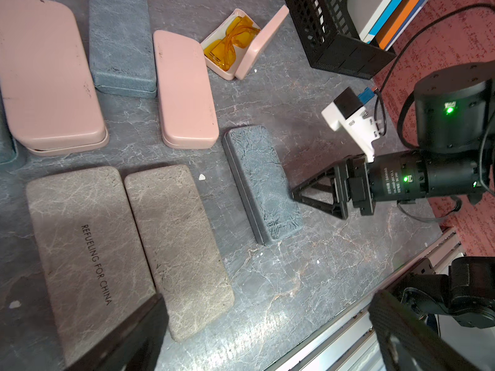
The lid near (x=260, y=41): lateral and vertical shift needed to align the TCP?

1.3 centimeters to the left; 12.5 centimeters up.

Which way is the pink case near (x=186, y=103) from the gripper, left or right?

Left.

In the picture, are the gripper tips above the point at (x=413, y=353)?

Yes.

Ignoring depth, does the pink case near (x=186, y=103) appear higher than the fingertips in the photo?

Yes.

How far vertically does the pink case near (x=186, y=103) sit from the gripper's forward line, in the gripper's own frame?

5.2 centimeters up.

